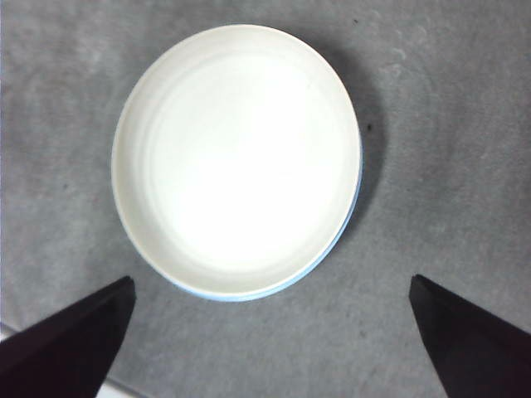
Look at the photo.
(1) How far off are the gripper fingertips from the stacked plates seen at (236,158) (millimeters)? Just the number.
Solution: 198
